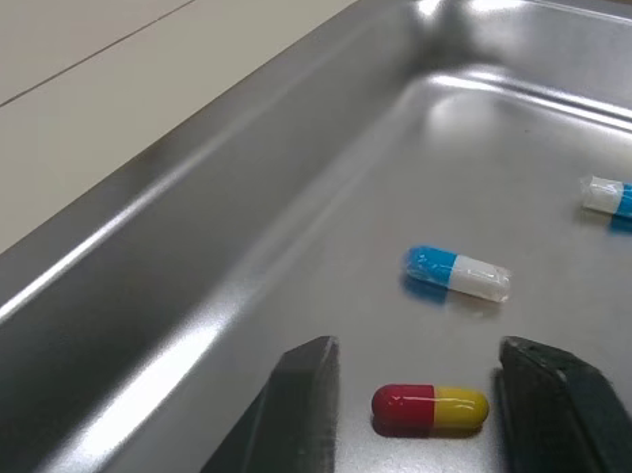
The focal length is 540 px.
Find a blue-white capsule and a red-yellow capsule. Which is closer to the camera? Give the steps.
Blue-white capsule: at (430, 264), depth ≈ 11.3 cm
Red-yellow capsule: at (399, 404), depth ≈ 9.2 cm
Depths: 9.2 < 11.3
Closer: red-yellow capsule
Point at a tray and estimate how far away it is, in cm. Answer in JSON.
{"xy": [445, 113], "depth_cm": 15.8}
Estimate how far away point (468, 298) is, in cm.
11.5
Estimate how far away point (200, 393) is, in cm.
9.7
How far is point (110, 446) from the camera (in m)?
0.090
